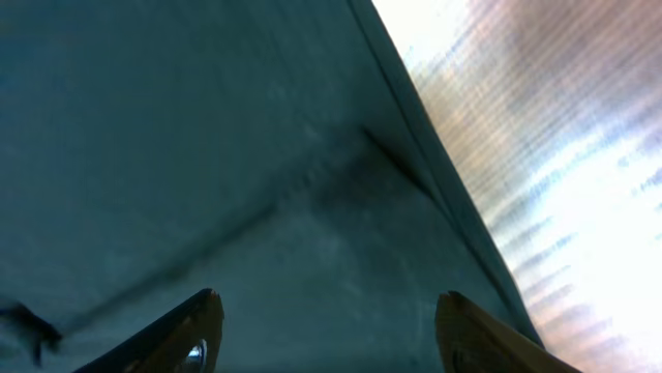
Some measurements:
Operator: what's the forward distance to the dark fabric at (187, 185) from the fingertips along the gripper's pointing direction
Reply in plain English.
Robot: Looking down the gripper's axis, the fingertips are behind the dark fabric at (187, 185) by 10.1 centimetres.
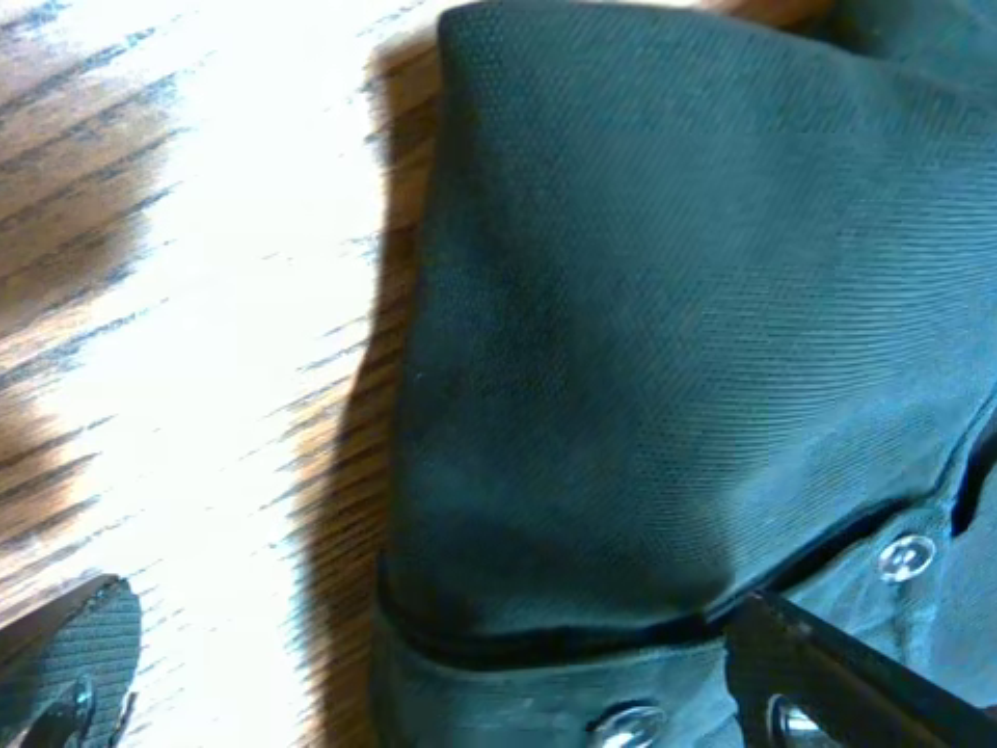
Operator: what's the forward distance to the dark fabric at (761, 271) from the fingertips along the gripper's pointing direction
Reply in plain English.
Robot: Looking down the gripper's axis, the fingertips are behind the dark fabric at (761, 271) by 3.0 centimetres.
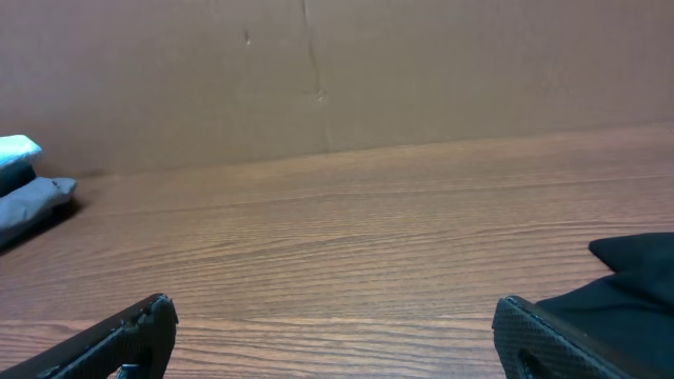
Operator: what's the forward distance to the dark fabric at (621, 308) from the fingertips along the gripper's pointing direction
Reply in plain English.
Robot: Looking down the gripper's axis, the fingertips are behind the dark fabric at (621, 308) by 13.9 centimetres.
